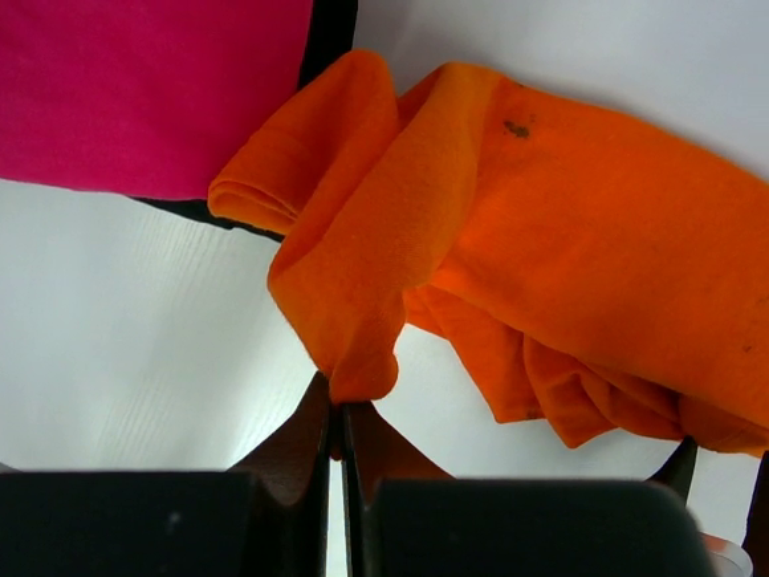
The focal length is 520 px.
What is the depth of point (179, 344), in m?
0.34
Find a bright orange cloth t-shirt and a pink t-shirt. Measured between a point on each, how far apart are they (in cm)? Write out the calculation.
Bright orange cloth t-shirt: pixel (585, 251), depth ≈ 25.9 cm
Pink t-shirt: pixel (134, 96), depth ≈ 17.2 cm
Offset in the image plane ≈ 19.4 cm
Depth offset = 25.9 − 17.2 = 8.7 cm
Total distance = √(offset in the image plane² + depth offset²) = √(19.4² + 8.7²) = 21.3 cm
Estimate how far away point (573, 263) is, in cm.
26.1
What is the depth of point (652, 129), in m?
0.24
